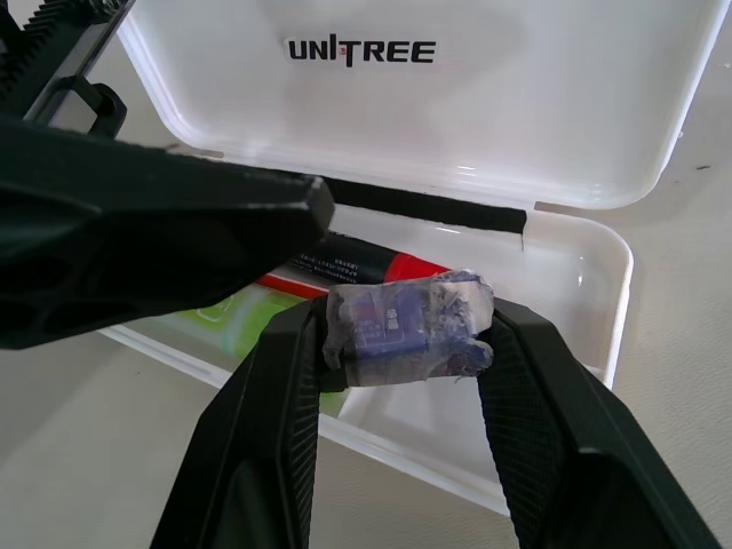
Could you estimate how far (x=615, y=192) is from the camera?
0.448 ft

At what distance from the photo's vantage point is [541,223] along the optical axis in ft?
0.50

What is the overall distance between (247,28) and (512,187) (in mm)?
109

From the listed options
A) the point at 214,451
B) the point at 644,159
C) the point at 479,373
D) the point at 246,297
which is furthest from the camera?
the point at 246,297

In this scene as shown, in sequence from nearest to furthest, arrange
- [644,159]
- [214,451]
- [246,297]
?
[214,451], [644,159], [246,297]

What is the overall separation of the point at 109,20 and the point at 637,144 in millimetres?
136

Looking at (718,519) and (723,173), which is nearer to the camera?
(718,519)

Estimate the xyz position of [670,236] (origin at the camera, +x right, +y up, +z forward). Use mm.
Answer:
(101, 13, 145)

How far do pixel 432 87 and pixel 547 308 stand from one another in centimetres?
8.0

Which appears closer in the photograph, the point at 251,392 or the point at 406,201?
the point at 251,392

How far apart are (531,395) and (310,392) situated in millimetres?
35

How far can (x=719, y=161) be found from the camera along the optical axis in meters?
0.15

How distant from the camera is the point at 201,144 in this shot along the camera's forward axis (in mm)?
208

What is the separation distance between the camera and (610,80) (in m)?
0.12

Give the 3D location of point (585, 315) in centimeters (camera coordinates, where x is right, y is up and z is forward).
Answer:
(7.0, -1.2, 13.9)

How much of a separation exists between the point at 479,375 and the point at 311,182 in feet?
0.18

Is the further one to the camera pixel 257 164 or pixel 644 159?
pixel 257 164

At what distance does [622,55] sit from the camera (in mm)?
111

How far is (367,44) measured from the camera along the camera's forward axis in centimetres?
14.2

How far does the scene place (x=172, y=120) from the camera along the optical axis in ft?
0.68

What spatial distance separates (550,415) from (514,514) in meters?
0.02

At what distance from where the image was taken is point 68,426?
0.16m

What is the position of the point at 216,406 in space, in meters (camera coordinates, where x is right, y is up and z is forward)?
(-0.021, -0.019, 0.066)
